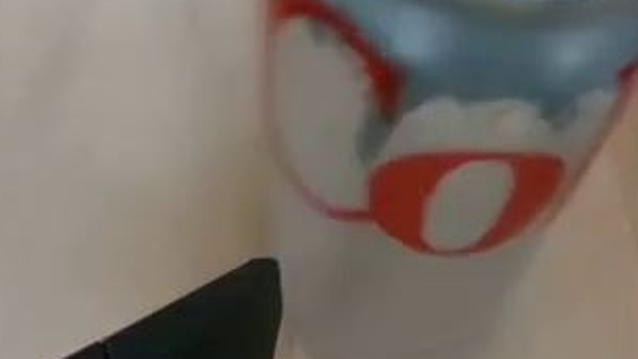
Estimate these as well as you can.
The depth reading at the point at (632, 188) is 21.5cm.
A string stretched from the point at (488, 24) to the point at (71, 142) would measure 15.6cm.
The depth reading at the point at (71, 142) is 21.2cm.
